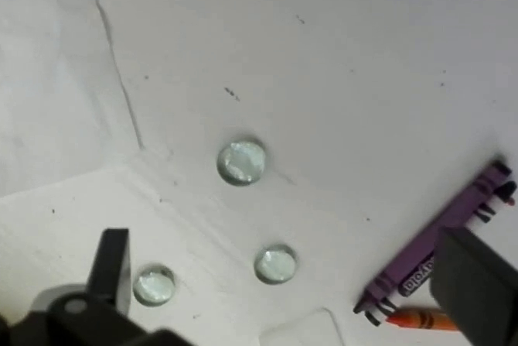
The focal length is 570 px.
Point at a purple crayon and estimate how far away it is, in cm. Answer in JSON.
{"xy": [399, 267], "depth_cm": 25.7}
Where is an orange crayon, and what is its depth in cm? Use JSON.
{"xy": [426, 321], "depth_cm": 26.8}
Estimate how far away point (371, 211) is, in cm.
25.1
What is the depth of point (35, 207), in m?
0.235
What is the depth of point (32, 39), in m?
0.209
